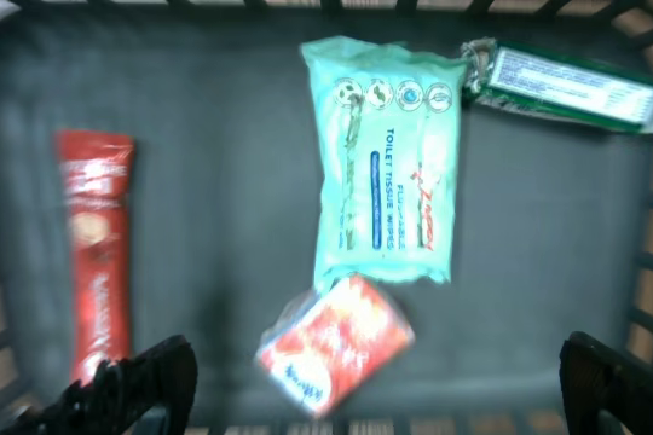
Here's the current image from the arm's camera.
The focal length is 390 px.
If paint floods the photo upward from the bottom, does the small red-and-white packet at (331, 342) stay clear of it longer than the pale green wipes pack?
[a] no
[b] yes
a
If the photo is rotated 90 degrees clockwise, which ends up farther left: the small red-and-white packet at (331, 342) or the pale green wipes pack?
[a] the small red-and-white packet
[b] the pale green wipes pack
a
